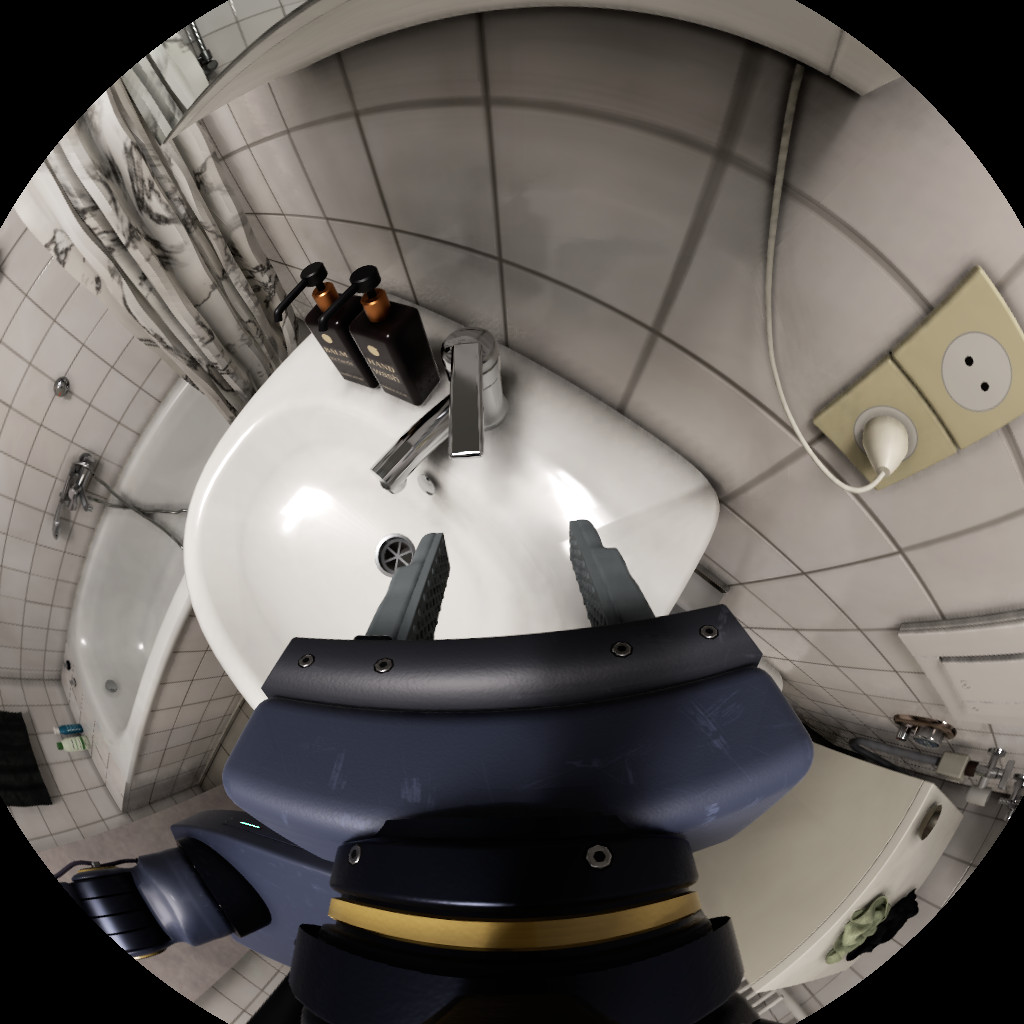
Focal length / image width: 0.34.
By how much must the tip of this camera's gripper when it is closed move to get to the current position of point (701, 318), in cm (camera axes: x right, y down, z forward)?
(13.2, -14.8, 2.9)

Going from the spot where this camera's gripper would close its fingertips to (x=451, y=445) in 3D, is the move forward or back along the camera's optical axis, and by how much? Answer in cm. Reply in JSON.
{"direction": "forward", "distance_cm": 6.4}

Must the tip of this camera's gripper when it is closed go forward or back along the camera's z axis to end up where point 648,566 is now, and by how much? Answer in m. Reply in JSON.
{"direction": "forward", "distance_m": 0.148}

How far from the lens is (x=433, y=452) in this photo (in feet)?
1.146

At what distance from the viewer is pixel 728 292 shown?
0.160 m

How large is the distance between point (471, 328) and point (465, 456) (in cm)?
12.1

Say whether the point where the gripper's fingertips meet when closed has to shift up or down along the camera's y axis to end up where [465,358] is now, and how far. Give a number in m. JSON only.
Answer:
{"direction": "up", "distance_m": 0.130}

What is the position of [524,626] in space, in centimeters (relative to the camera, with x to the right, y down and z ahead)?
(1.4, 12.4, 36.7)

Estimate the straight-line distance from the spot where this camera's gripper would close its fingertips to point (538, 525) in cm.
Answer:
16.5

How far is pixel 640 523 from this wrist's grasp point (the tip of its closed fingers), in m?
0.202

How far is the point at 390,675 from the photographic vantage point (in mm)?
65

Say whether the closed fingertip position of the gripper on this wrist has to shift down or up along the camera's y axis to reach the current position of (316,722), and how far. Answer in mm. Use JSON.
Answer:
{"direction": "down", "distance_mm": 24}

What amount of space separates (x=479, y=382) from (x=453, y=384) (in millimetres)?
19

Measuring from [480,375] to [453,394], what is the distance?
0.081 ft

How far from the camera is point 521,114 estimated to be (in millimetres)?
117

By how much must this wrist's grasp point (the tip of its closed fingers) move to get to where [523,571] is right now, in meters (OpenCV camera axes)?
(0.013, 0.043, 0.181)

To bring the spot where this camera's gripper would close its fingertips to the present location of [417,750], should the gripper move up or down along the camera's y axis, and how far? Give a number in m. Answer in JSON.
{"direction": "down", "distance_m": 0.024}

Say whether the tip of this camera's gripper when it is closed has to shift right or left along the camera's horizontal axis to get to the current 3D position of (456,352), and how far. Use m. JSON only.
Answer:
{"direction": "left", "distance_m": 0.040}

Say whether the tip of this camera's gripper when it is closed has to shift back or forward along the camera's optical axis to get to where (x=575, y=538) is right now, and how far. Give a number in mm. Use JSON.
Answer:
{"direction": "back", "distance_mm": 20}

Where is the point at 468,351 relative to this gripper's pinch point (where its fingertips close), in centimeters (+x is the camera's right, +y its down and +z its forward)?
(-3.1, -13.7, 8.3)
